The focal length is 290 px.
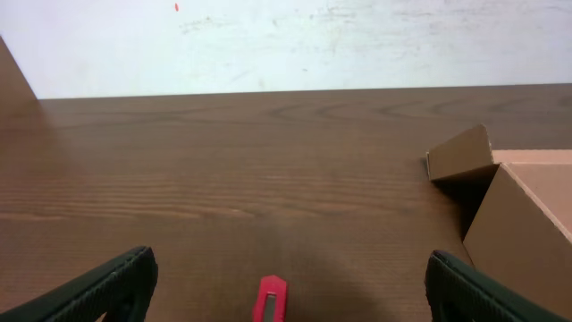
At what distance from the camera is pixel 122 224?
12.89 inches

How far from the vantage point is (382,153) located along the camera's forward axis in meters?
0.417

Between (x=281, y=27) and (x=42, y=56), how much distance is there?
1.579 ft

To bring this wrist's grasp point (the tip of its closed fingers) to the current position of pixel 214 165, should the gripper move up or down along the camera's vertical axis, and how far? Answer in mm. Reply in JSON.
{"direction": "up", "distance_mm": 29}

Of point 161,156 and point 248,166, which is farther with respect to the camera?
point 161,156

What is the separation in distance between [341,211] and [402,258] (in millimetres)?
81

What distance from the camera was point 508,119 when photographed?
1.578 ft

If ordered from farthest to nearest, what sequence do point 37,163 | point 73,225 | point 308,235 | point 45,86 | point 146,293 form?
1. point 45,86
2. point 37,163
3. point 73,225
4. point 308,235
5. point 146,293

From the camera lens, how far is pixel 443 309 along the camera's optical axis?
8.4 cm

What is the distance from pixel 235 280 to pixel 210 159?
0.661 feet

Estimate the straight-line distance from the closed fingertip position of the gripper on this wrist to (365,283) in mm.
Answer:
195

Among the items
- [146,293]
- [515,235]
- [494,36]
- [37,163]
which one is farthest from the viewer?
[494,36]

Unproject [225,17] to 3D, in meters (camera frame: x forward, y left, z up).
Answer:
(0.518, 0.114, 0.259)

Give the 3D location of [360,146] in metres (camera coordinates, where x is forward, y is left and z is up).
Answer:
(0.434, -0.107, 0.023)

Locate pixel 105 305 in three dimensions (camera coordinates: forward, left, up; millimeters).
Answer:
(75, 48, -38)

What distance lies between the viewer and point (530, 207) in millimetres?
201

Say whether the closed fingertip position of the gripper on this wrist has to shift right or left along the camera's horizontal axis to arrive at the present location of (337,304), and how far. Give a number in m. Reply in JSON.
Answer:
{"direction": "right", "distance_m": 0.042}

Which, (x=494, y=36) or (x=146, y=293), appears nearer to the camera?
(x=146, y=293)

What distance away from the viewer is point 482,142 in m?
0.262

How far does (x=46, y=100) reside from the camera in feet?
2.024

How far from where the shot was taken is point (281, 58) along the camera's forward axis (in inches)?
21.90

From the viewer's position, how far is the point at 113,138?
1.583 ft

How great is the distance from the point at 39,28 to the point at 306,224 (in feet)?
2.049

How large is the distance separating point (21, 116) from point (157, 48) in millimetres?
299

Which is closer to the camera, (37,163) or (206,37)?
(37,163)

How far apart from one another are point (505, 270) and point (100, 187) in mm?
452

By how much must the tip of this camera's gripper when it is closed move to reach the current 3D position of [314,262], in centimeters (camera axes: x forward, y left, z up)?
(18.4, -2.5, -6.3)
